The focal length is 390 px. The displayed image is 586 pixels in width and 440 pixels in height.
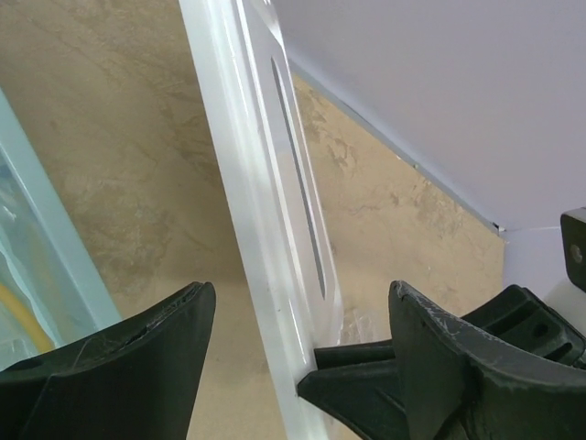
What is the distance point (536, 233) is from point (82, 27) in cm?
87.1

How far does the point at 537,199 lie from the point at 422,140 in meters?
0.277

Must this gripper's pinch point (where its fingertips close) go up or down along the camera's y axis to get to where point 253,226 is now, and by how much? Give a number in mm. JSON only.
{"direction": "up", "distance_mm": 23}

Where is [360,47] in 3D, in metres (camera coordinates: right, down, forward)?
(0.078, -0.198, 0.447)

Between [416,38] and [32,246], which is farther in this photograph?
[416,38]

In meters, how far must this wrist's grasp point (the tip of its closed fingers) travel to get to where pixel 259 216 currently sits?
0.041

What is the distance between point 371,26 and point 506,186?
1.371ft

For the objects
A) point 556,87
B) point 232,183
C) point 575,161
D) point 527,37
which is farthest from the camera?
point 575,161

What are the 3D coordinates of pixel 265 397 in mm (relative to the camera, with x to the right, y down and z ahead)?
(-28, 183, 406)

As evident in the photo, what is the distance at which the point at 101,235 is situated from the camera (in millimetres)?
324

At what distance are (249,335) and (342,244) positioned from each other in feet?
0.558

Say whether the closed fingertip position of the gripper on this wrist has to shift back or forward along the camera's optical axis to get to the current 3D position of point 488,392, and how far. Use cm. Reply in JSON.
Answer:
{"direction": "back", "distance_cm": 8.8}

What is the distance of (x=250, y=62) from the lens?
192mm

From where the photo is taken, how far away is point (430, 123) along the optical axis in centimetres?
55.1

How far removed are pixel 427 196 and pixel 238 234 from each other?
533 millimetres

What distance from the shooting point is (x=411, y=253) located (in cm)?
59.8

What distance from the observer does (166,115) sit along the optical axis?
369 millimetres

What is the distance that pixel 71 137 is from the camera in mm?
318

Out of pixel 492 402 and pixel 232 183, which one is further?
pixel 232 183

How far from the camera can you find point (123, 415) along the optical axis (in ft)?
0.264

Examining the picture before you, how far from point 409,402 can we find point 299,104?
0.415m

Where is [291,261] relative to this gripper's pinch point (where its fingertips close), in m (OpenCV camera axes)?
(-0.003, -0.006, 0.043)

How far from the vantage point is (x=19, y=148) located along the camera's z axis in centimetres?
17.2

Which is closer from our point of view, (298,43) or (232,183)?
(232,183)

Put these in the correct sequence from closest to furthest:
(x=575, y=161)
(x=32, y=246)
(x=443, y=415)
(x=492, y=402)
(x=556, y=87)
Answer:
1. (x=492, y=402)
2. (x=443, y=415)
3. (x=32, y=246)
4. (x=556, y=87)
5. (x=575, y=161)

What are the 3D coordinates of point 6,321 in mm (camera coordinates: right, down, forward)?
(-180, 64, 258)

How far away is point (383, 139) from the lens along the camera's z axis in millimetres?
579
